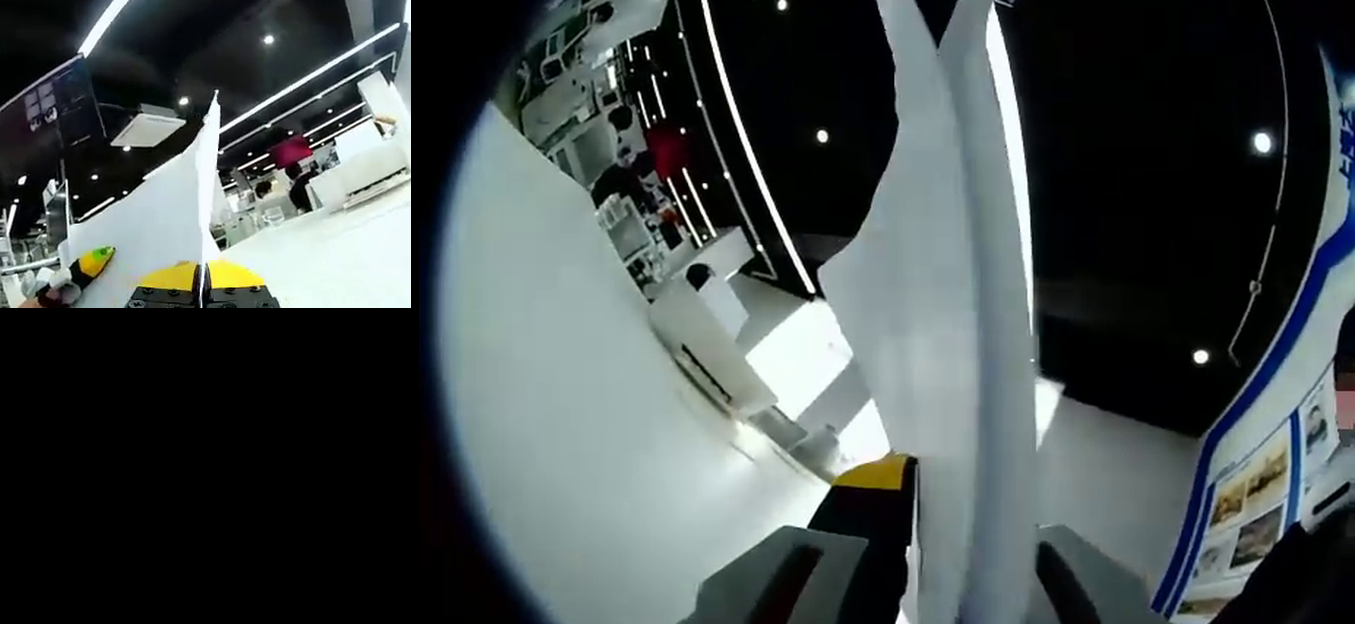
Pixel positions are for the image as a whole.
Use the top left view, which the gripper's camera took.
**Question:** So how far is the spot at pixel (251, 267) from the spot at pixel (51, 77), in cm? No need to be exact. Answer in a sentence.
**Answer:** The distance of the spot at pixel (251, 267) from the spot at pixel (51, 77) is about 94 cm.

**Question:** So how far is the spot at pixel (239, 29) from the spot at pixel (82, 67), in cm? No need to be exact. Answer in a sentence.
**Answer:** The distance of the spot at pixel (239, 29) from the spot at pixel (82, 67) is about 245 cm.

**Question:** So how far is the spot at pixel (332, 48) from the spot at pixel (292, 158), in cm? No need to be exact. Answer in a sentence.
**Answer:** The distance of the spot at pixel (332, 48) from the spot at pixel (292, 158) is about 219 cm.

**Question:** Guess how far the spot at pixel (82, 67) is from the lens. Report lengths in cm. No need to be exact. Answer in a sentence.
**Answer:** The z-distance from the camera to the spot at pixel (82, 67) is 77 cm.

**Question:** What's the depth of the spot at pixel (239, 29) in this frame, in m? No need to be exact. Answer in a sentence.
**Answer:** The range from the camera to the spot at pixel (239, 29) is 2.70 m.

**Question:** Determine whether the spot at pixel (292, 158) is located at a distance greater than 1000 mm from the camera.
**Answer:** yep

